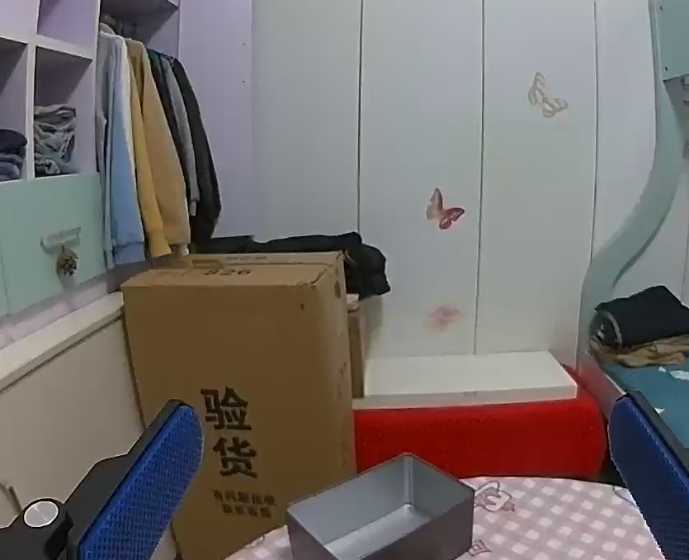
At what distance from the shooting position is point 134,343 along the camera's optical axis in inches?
41.25

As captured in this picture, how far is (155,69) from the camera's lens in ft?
4.189

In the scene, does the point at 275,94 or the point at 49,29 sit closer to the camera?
the point at 49,29

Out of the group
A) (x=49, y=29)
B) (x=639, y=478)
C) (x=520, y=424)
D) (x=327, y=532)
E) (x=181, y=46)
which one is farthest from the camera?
(x=181, y=46)

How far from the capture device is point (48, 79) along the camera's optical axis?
41.47 inches

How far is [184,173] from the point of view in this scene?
139.0cm

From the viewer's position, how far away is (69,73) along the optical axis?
105.8 cm

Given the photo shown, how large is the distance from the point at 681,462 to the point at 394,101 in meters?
1.627

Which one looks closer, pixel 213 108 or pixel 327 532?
pixel 327 532

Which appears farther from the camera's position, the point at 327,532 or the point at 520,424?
the point at 520,424

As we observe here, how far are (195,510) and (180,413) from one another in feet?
3.983

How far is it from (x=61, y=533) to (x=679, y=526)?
0.349ft

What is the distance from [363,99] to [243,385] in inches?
39.75

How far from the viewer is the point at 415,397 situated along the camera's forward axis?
1457 mm

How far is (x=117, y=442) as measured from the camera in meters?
0.999

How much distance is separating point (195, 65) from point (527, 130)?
111.8 centimetres

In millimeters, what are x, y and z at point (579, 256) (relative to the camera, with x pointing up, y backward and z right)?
(79, -1630, 809)

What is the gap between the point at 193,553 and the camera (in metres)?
1.177

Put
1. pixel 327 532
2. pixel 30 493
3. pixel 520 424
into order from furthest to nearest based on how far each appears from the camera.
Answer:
pixel 520 424 → pixel 30 493 → pixel 327 532

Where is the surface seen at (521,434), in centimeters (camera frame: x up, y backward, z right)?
(-46.2, -139.4, 51.2)

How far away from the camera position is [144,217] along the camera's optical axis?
1.156 m

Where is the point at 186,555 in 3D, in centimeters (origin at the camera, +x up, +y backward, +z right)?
(-73.4, -118.3, -43.9)

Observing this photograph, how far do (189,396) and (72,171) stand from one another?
1.989ft
